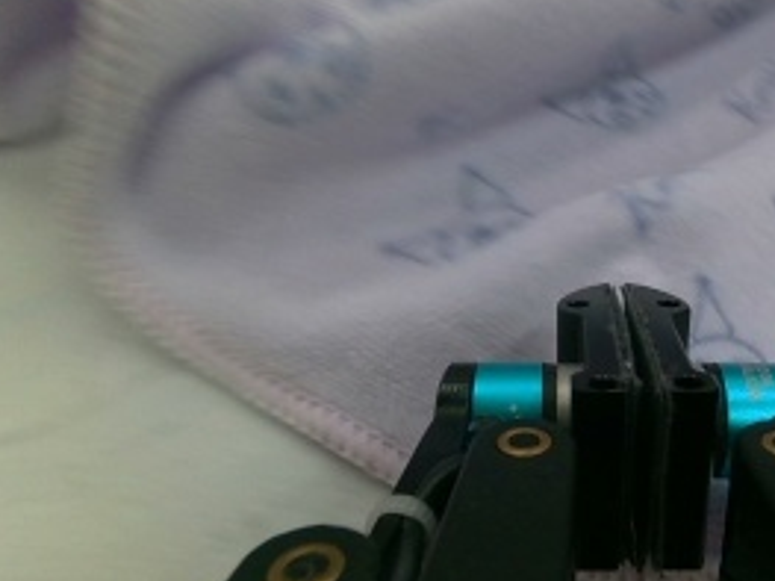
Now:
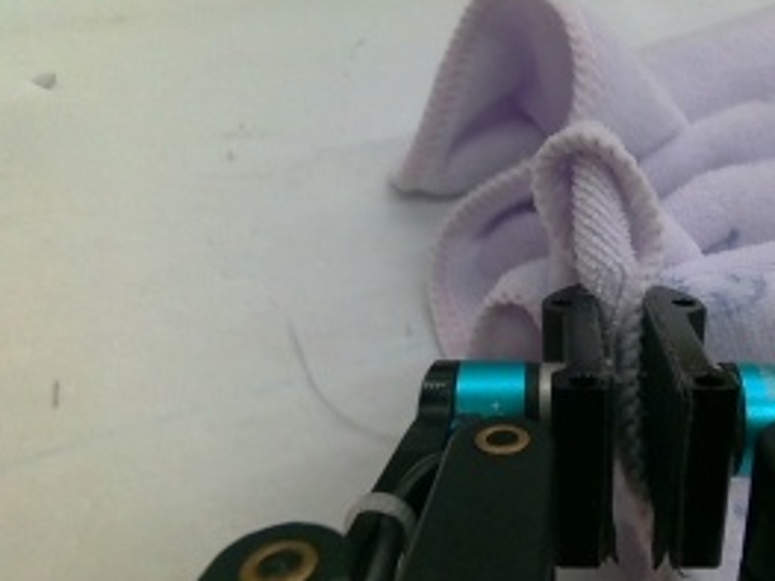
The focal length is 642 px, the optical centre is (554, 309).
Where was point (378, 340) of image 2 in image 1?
out of view
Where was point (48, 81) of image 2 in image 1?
out of view
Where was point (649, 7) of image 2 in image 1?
out of view
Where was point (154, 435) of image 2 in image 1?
out of view
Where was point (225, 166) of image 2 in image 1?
out of view
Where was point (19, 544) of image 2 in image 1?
out of view
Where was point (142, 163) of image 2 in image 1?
out of view
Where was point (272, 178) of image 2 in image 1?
out of view
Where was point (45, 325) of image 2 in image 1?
out of view
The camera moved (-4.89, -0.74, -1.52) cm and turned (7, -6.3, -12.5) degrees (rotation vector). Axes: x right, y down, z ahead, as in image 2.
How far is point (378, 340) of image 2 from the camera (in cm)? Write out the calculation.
Same point in image 1: out of view, so can't triangulate
Estimated depth ≈ 13.6 cm
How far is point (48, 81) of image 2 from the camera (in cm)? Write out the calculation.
Same point in image 1: out of view, so can't triangulate
Estimated depth ≈ 17.0 cm
